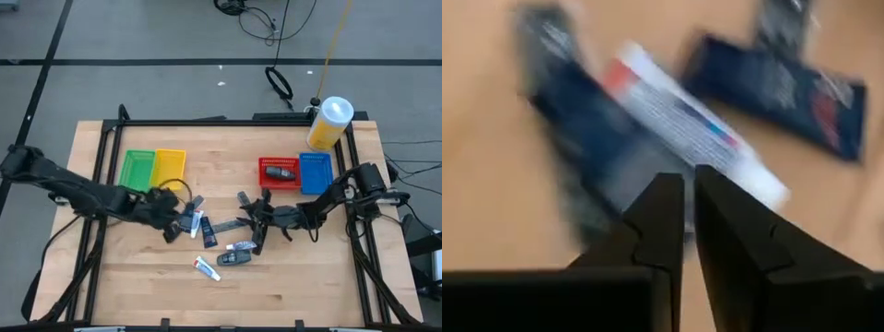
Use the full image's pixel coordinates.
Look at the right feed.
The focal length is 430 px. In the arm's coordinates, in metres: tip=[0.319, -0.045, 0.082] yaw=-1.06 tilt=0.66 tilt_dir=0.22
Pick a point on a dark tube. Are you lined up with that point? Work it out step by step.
Dark tube: at (583, 136)
Going straight down, the gripper lands at: (625, 202)
Gap right in the image ≈ -0.021 m
Gap up in the image ≈ 0.028 m
Image right, in the arm's axes = (cos(yaw), sin(yaw)) = (cos(-1.06), sin(-1.06)) = (0.489, -0.872)
Image up, in the arm's axes = (-sin(yaw), cos(yaw)) = (0.872, 0.489)
Move = gap right × image right + gap up × image up = -0.021 × (0.489, -0.872) + 0.028 × (0.872, 0.489) = (0.014, 0.032) m
New position = tip + move = (0.319, -0.045) + (0.014, 0.032) = (0.333, -0.013) m
Distance to move = √(0.014² + 0.032²) = 0.035 m
Lined up (within 0.02 m)? 0.035 ≥ 0.02, so no
